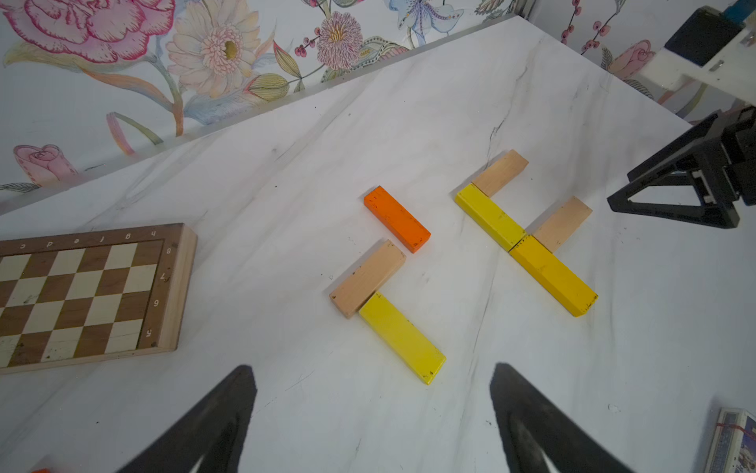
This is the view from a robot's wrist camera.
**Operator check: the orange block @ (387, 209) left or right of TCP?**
right

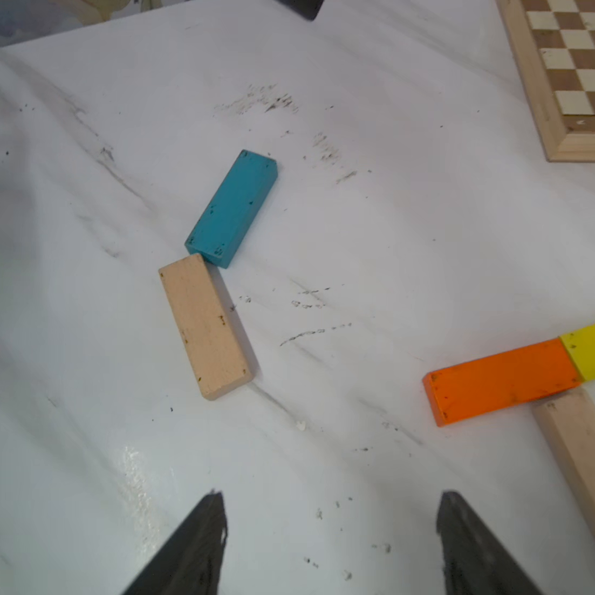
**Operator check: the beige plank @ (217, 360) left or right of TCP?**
left

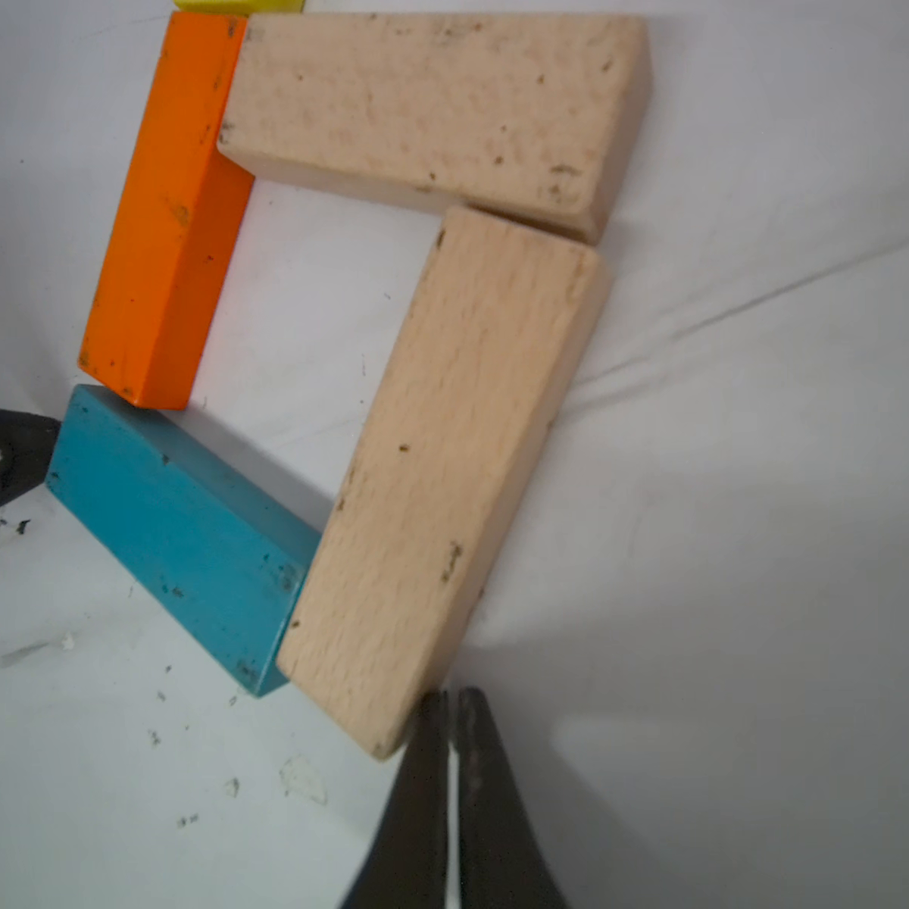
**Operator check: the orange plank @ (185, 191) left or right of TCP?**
left

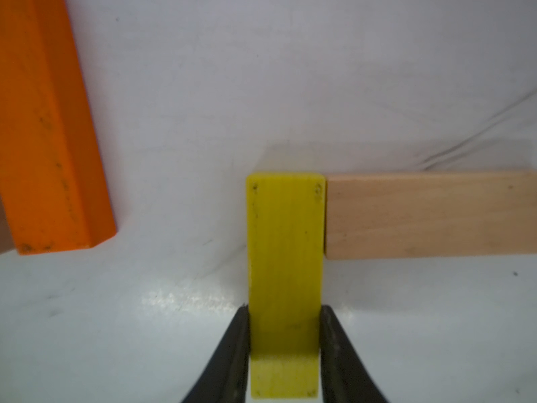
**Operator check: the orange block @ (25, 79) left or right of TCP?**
left

